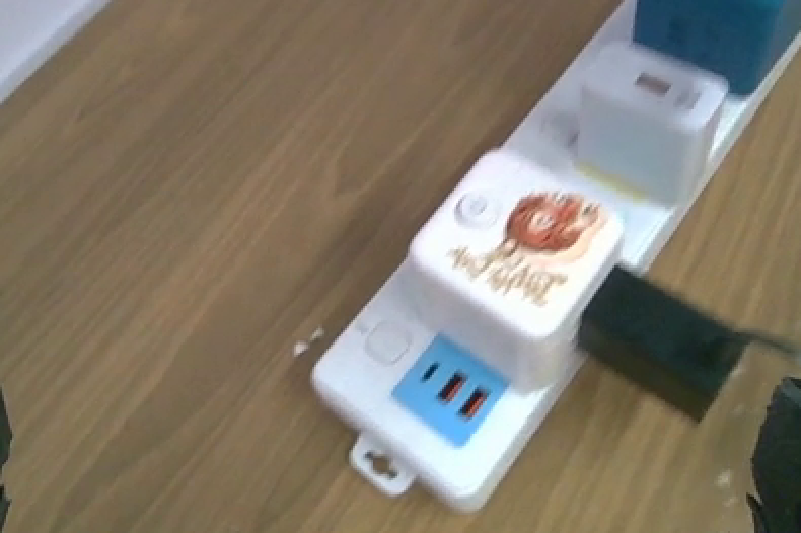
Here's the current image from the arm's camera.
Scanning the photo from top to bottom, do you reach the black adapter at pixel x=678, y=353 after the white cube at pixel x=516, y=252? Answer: yes
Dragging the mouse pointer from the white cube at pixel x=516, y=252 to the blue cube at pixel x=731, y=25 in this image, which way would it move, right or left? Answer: right
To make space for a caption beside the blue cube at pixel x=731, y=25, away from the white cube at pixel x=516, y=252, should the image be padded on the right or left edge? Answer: right
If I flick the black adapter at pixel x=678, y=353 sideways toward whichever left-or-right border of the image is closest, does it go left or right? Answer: right
